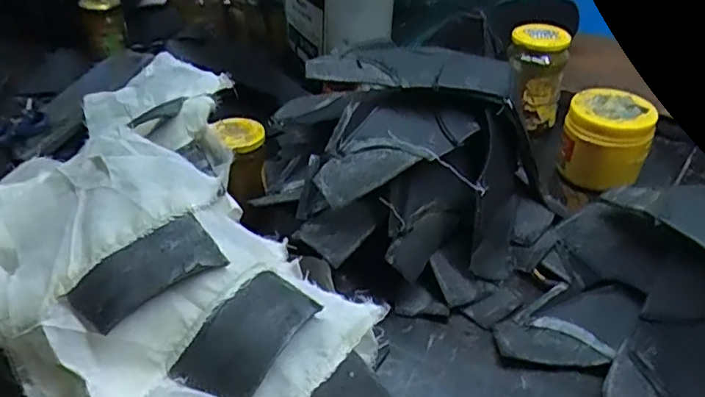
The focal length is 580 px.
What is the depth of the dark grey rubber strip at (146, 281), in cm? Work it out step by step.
Edges: (75, 312), (209, 235)
Physical span ≈ 11.8 cm
Span in the image = √((209 − 75)² + (312 − 235)²) = 155 px
Distance = focal length × physical span / span in the image = 580 × 11.8 / 155 = 44.2 cm
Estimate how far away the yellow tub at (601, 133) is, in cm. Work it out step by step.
Edges: (607, 87), (607, 190)
Physical span ≈ 12.0 cm
Span in the image = 190 − 87 = 103 px
Distance = focal length × physical span / span in the image = 580 × 12.0 / 103 = 67.6 cm
